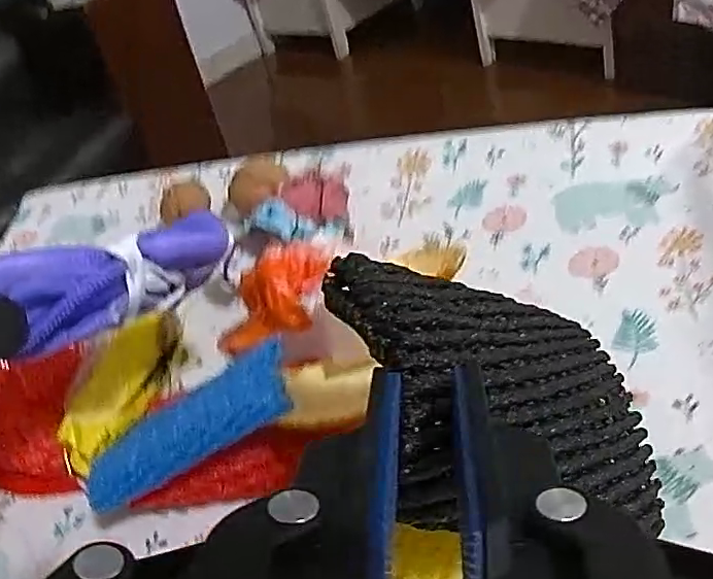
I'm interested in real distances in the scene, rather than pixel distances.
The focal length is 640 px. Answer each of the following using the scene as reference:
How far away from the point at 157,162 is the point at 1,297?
1.03 meters

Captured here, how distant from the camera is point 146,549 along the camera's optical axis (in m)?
0.23

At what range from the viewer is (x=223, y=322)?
321 mm

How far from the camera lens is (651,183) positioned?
30.9 centimetres

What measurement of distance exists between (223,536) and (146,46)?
1130 mm

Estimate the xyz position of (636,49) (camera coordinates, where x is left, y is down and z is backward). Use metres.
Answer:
(-0.606, -0.516, -1.217)

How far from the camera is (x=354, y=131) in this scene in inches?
60.45

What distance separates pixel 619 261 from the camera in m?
0.28

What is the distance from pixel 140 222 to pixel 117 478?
244mm

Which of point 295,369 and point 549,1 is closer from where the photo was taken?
point 295,369

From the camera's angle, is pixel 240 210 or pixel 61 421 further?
pixel 240 210

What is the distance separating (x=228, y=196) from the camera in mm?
403

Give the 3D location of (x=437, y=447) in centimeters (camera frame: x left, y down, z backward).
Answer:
(-1.6, 3.2, -12.4)

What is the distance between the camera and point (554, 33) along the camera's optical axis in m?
1.41

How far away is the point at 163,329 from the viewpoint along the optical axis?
294 mm

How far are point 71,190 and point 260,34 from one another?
5.979 feet

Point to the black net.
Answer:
(502, 366)

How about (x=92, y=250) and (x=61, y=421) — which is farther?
(x=61, y=421)
